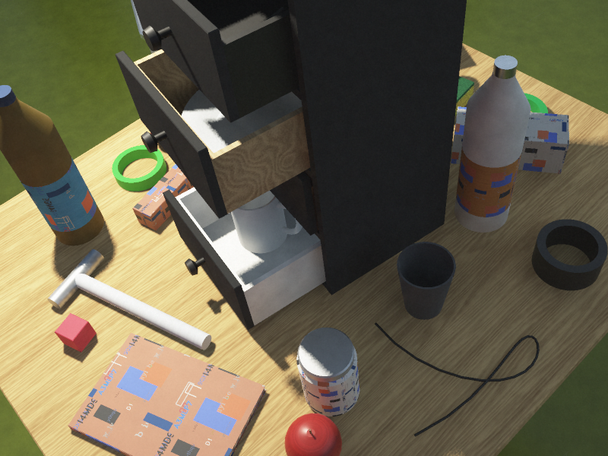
Operator: Which sits in front relative to the camera, the spot at pixel [169, 365] or the spot at pixel [455, 144]?
Robot: The spot at pixel [169, 365].
Operator: Report the depth value at the bottle at pixel [47, 171]. No need to be exact.
Robot: 40 inches.
Operator: In this picture, how far from the camera is the book at pixel [166, 404]? No need to be exact.
Robot: 37 inches.
Operator: Tell me the distance from the camera to the spot at pixel [431, 305]. No need to be exact.
Robot: 38 inches.
Operator: Distance of the spot at pixel [587, 278] relative to the spot at pixel [455, 144]? No need to be exact.
Robot: 13 inches.
Operator: Is the camera more than 90 inches away from the spot at pixel [303, 403]? Write 1 for yes and 0 for no.
Robot: 0
